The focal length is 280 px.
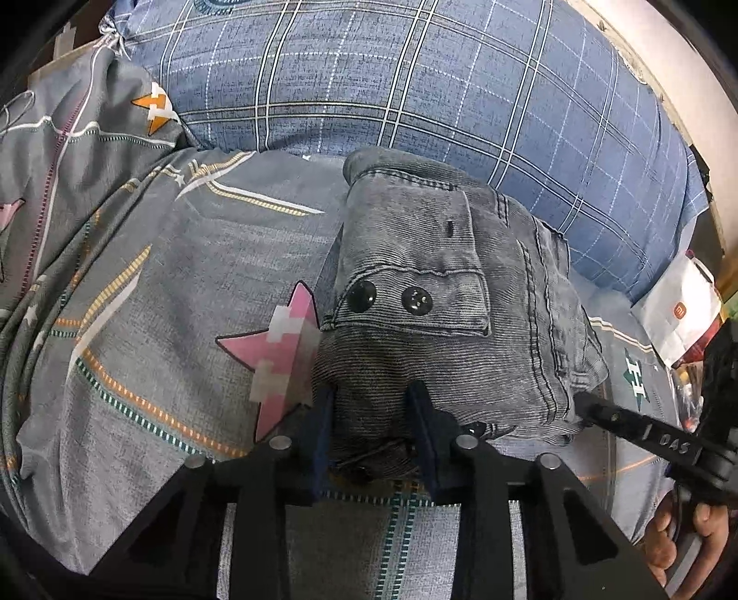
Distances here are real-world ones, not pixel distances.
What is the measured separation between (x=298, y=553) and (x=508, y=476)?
11.2 centimetres

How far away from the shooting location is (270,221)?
211 millimetres

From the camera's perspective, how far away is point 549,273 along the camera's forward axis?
0.580 feet

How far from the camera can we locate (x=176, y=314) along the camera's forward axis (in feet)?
0.474

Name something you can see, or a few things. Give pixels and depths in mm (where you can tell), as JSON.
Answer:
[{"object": "blue plaid pillow", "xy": [415, 92], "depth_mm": 253}, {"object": "white paper bag", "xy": [678, 300]}, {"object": "grey quilt", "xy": [152, 295], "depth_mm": 143}]

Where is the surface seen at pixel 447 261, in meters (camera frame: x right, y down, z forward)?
(0.038, -0.026, 0.129)

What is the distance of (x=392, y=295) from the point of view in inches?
4.63

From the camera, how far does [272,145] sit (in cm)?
29.6

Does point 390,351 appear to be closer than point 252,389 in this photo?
Yes

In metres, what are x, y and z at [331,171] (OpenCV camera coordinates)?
(-0.040, -0.162, 0.288)

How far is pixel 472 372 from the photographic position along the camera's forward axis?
11.2 cm

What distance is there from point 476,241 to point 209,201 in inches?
8.51

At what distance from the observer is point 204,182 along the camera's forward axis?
0.220m

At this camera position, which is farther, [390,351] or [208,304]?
[208,304]

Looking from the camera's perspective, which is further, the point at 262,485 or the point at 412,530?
the point at 412,530

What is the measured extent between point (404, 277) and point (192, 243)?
0.158 meters

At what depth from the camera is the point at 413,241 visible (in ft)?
0.441

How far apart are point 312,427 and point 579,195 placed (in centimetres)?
48.0
